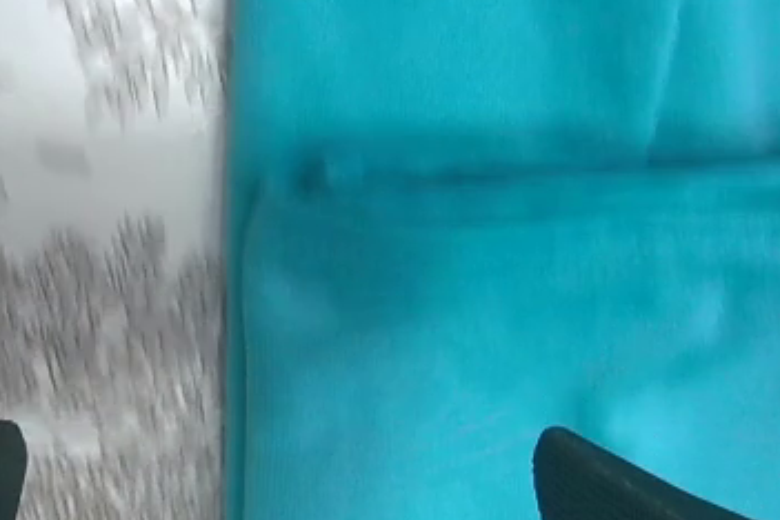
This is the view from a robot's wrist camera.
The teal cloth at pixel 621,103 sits 10cm from the gripper's fingertips.
